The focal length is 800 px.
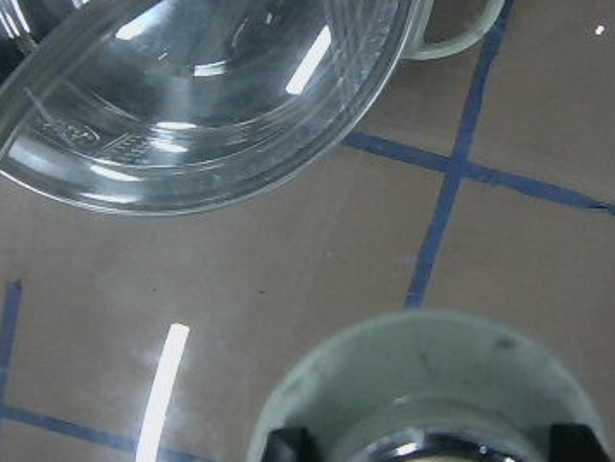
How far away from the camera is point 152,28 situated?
0.43 metres

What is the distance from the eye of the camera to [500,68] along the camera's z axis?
0.45 metres

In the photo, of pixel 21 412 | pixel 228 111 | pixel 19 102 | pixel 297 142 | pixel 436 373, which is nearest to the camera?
pixel 436 373

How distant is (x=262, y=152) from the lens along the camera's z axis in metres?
0.36

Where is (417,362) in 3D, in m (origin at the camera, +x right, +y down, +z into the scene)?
(0.019, 0.023, 0.140)

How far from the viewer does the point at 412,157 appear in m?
0.47

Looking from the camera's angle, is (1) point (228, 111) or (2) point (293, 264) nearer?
(1) point (228, 111)

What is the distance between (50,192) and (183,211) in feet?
0.19

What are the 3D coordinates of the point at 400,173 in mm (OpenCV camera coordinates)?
(55, -34, 473)

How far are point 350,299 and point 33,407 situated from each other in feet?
0.70

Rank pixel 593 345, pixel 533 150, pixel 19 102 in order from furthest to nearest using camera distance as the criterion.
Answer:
pixel 593 345 > pixel 533 150 > pixel 19 102

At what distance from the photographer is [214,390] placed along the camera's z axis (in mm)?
525

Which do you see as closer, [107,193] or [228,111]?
[107,193]

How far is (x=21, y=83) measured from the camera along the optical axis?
0.581 feet

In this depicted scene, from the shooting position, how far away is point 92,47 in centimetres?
17.9

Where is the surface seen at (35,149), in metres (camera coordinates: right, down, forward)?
(-0.121, -0.037, 0.365)

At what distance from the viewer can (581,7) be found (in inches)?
17.03

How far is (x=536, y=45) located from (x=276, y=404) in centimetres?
35.2

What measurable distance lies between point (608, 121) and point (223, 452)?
320 mm

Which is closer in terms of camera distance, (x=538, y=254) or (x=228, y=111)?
(x=228, y=111)

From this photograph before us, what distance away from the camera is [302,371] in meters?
0.15

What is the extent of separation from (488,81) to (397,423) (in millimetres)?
353

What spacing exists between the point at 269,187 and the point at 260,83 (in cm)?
7.2
